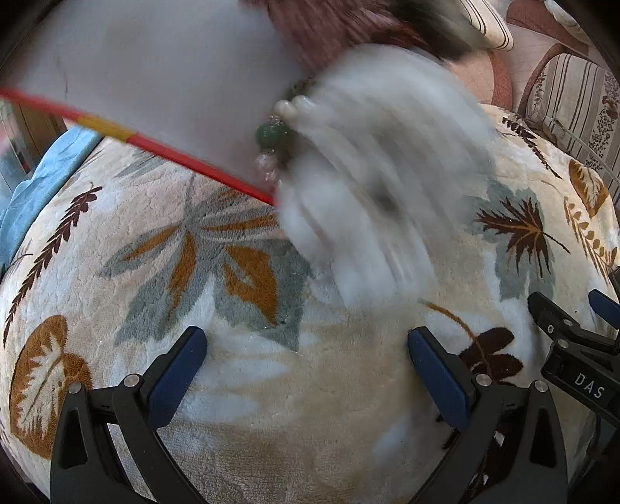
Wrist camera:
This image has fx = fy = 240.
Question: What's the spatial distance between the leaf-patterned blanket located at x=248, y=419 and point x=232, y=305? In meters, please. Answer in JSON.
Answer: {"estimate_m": 0.058}

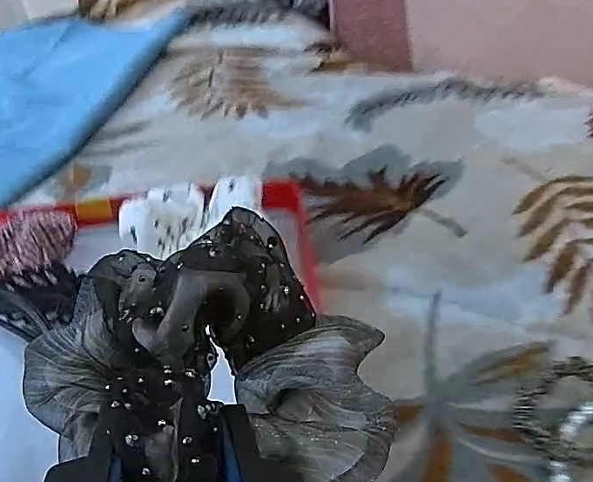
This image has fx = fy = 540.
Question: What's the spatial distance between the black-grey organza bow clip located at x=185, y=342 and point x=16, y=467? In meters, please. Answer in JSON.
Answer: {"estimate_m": 0.159}

